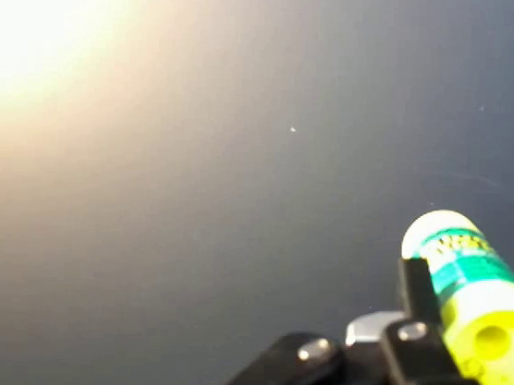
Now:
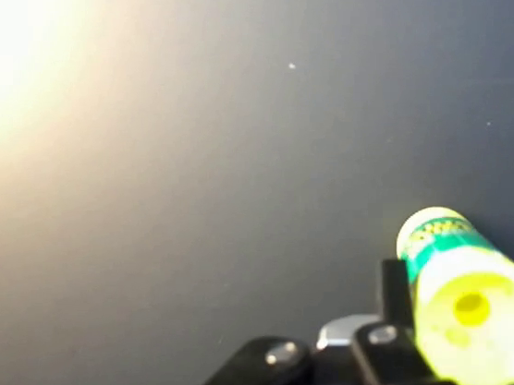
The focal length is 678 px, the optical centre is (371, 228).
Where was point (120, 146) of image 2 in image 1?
[150, 161]
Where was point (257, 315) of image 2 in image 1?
[231, 310]
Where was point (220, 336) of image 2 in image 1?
[199, 321]
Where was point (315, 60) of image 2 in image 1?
[314, 128]
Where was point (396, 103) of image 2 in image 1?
[368, 174]
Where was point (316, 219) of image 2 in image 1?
[291, 247]
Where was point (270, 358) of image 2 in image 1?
on the gripper
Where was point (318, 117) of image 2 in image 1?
[307, 171]
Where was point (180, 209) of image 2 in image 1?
[187, 218]
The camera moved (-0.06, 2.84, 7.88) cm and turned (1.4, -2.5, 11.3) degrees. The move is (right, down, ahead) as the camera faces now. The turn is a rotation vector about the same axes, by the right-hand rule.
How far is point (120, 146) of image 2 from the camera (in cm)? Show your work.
In image 1: (150, 161)
Lens distortion: small
With the camera's turn undone = (150, 161) rotated by (-1.4, 2.5, -11.3) degrees = (175, 219)
Shift in y = 219 - 146 = 73 px
Pixels from centre = 219 - 228 = -9 px
Depth = (focal length * move down - pixels from centre * move ahead) / shift = (678 * 2.84 - (-9) * 7.88) / 73 = (1925.52 - (-70.92)) / 73 = 1996.44 / 73 = 27.3 cm
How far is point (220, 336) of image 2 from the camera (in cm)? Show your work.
In image 1: (199, 321)
Lens distortion: small
With the camera's turn undone = (199, 321) rotated by (-1.4, 2.5, -11.3) degrees = (252, 366)
Shift in x = 252 - 220 = 32 px
Pixels from centre = 252 - 371 = -119 px
Depth = (focal length * move right - pixels from centre * move ahead) / shift = (678 * (-0.06) - (-119) * 7.88) / 32 = (-40.68 - (-937.72)) / 32 = 897.04 / 32 = 28.0 cm
